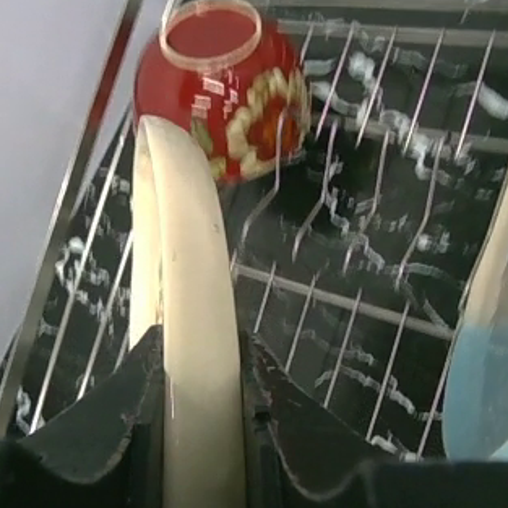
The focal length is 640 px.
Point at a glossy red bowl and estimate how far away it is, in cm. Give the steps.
Position in the image: (219, 72)
Edges: (158, 35), (300, 142)
Size in the image = √((300 - 158)² + (142 - 35)²) = 178 px
True size ≈ 10.3 cm
Depth = focal length · true size / size in the image = 640 · 10.3 / 178 = 37.0 cm
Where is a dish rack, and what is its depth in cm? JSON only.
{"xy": [432, 18], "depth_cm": 40.9}
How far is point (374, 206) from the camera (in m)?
0.408
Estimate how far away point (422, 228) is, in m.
0.389
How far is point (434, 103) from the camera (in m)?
0.399
